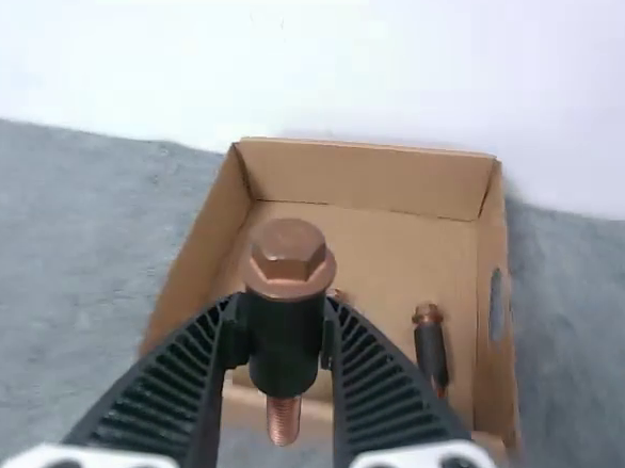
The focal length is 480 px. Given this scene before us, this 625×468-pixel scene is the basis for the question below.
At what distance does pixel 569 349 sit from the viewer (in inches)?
12.51

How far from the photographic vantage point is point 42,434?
30.8cm

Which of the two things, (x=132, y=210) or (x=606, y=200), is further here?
(x=132, y=210)

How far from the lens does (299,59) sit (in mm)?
367

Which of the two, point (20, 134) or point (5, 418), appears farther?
point (20, 134)

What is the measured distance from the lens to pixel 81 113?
0.495 m

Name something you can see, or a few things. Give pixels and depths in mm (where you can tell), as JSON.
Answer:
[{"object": "cardboard box", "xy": [365, 178], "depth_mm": 371}, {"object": "sleeved bolt", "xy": [288, 261]}]

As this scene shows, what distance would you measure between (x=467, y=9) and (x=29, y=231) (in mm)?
389

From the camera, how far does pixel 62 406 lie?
319 millimetres

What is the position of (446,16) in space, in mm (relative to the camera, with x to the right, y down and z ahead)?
(86, -140, 309)

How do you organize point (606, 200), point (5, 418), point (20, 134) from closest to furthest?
point (5, 418)
point (606, 200)
point (20, 134)

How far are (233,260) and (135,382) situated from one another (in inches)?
11.08

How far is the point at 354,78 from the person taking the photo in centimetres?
36.4

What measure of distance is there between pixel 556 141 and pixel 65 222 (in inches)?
15.95

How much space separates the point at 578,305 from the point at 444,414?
11.80 inches

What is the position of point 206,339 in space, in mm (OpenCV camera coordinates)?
(-23, 23, 106)

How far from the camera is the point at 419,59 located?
0.336m

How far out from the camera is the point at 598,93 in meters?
0.316
